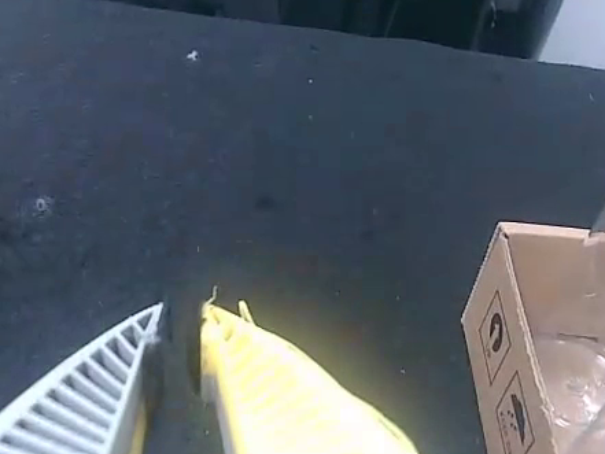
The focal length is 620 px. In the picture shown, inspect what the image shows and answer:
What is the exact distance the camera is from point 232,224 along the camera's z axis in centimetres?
26.9

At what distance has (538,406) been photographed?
181 millimetres

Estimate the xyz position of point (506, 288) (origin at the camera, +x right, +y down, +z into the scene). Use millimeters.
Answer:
(65, 20, 210)

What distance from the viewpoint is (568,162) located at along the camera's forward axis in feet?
1.057

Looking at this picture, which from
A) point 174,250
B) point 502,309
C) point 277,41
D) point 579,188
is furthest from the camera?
point 277,41

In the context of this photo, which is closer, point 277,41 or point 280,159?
point 280,159

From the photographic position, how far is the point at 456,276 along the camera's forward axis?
0.860 feet

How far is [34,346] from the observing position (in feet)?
0.714

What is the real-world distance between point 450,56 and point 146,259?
232mm

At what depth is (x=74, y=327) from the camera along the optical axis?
0.225 m

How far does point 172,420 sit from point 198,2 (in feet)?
1.210

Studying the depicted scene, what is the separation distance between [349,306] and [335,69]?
16.9 cm

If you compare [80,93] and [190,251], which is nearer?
[190,251]

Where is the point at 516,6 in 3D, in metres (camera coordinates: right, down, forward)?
(0.409, -0.426, 1.240)

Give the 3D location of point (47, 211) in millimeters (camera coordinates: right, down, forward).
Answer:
(-111, -6, 262)

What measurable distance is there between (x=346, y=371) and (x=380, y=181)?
105 mm

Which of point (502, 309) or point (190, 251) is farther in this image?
point (190, 251)

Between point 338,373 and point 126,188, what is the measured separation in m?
0.126

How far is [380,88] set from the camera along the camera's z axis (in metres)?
0.352

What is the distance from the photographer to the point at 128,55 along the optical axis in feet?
1.160

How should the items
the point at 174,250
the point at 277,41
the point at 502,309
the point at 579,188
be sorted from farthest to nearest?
the point at 277,41, the point at 579,188, the point at 174,250, the point at 502,309

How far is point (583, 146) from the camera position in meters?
0.333

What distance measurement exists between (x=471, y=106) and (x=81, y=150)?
0.207 meters
